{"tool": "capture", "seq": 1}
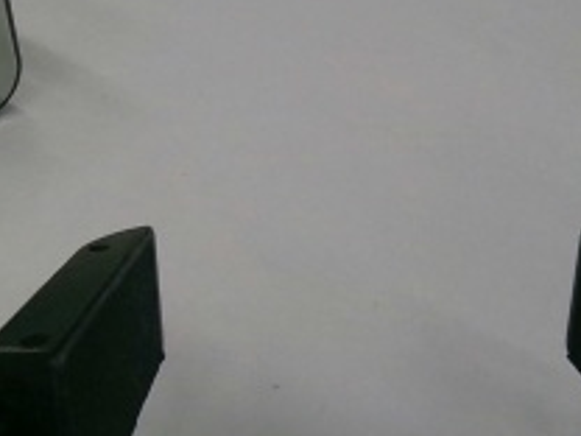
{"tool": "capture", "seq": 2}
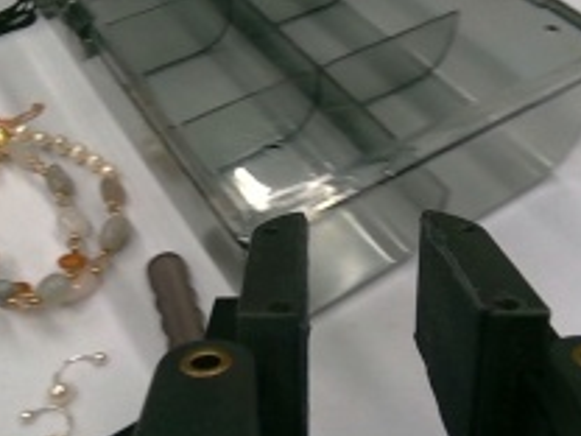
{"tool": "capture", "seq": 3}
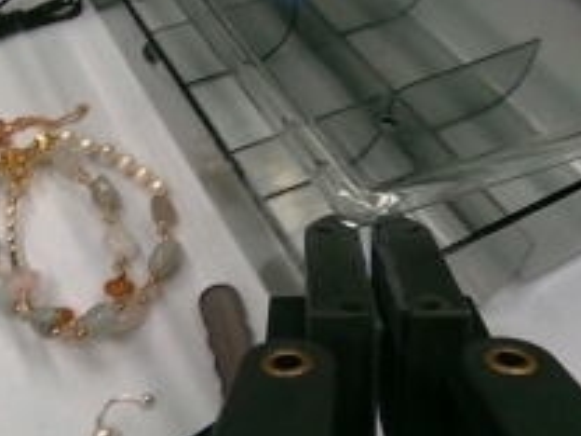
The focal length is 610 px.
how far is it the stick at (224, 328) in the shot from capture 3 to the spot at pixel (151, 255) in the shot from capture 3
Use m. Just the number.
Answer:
0.030
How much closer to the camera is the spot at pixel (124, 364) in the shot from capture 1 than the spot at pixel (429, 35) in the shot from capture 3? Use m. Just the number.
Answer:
0.153
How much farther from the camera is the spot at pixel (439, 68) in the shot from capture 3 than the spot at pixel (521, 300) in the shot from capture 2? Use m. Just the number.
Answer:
0.146
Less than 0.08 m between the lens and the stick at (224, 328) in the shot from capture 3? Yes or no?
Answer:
No
